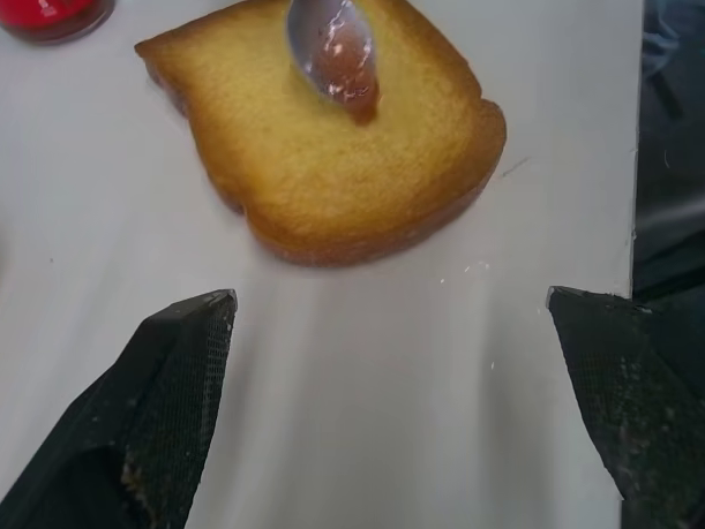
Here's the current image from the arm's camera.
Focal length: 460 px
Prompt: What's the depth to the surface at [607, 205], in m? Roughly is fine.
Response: 0.16 meters

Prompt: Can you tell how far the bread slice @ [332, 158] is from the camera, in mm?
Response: 154 millimeters

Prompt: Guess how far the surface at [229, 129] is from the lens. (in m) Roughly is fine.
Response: 0.16 meters

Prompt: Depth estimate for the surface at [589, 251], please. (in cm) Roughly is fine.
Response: 15 centimeters

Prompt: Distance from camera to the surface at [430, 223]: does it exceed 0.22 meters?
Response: No

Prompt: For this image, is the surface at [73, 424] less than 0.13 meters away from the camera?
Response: Yes

